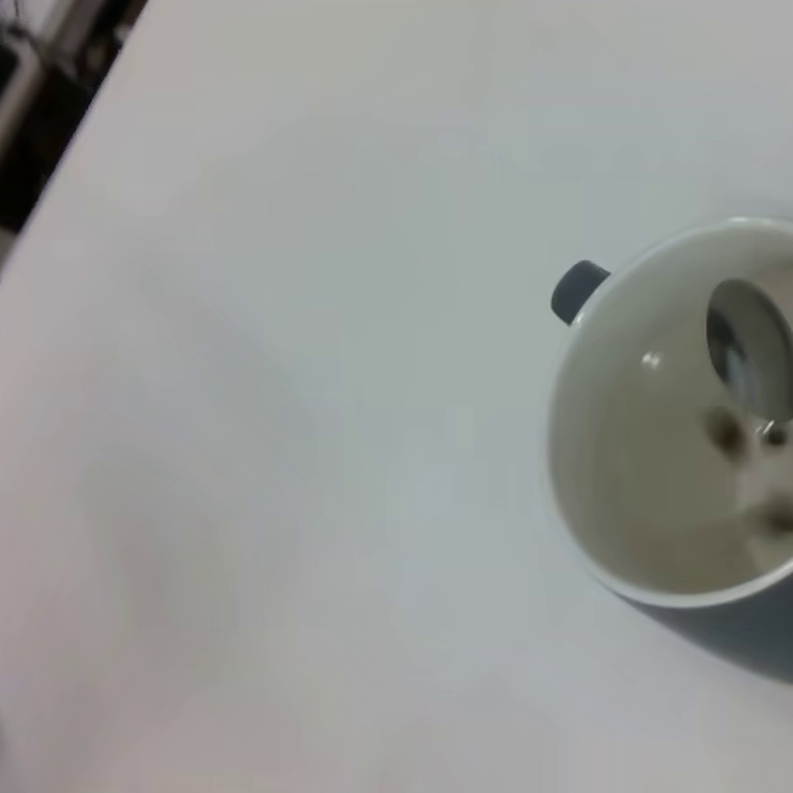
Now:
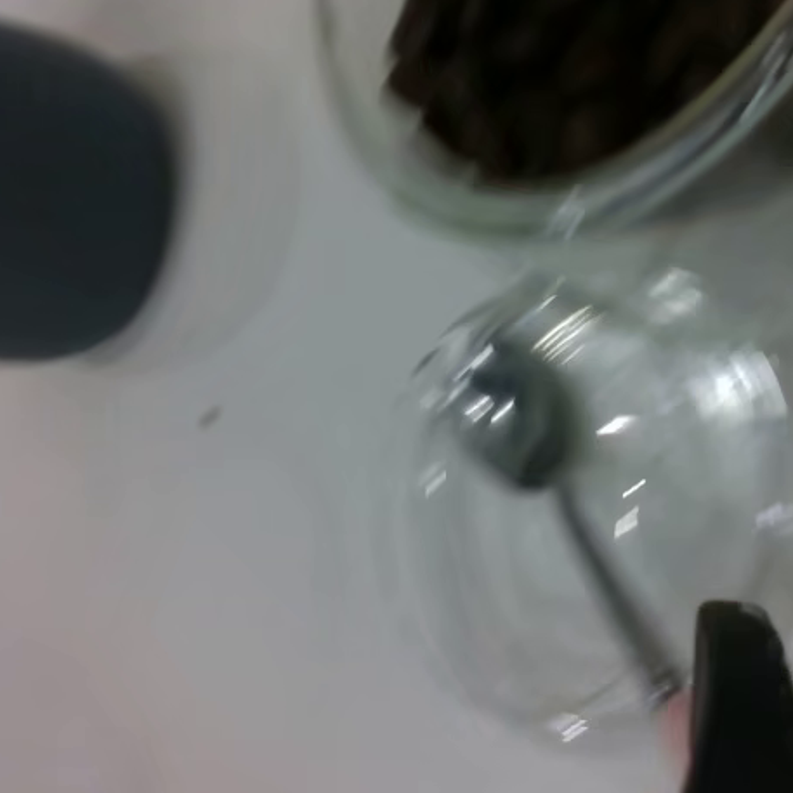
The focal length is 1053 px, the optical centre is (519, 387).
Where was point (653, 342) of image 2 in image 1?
out of view
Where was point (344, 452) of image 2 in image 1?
out of view
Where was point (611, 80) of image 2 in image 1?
out of view
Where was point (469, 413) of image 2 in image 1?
out of view
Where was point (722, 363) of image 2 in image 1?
out of view
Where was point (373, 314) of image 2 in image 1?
out of view
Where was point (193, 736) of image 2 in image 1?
out of view
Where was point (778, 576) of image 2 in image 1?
out of view
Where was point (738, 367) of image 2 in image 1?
out of view
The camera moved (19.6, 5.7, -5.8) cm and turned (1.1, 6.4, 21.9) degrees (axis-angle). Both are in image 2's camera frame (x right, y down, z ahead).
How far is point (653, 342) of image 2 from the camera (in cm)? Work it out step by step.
Same point in image 1: out of view, so can't triangulate
Estimated depth ≈ 19.9 cm
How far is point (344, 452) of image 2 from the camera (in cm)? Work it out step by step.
Same point in image 1: out of view, so can't triangulate
Estimated depth ≈ 25.5 cm
